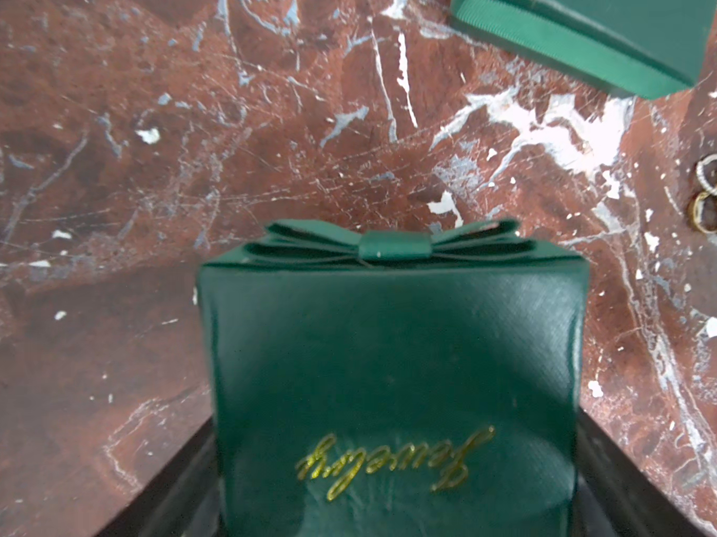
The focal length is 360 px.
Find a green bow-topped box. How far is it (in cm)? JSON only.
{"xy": [396, 347], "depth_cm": 7.6}
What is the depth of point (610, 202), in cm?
15.6
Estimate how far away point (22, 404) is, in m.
0.120
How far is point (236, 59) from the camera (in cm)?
12.5
